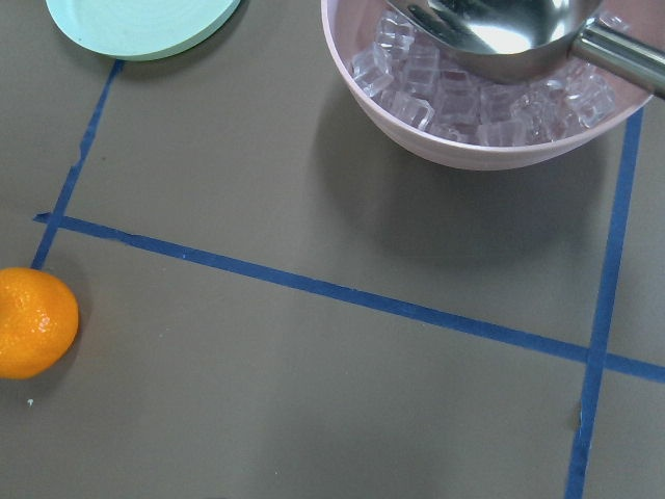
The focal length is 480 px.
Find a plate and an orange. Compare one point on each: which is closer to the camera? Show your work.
Plate: at (130, 30), depth ≈ 40.5 cm
Orange: at (37, 304), depth ≈ 31.8 cm
Compare the depths: 31.8 < 40.5
Closer: orange
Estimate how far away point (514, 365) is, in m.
0.310
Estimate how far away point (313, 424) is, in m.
0.317
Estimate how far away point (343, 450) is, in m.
0.311
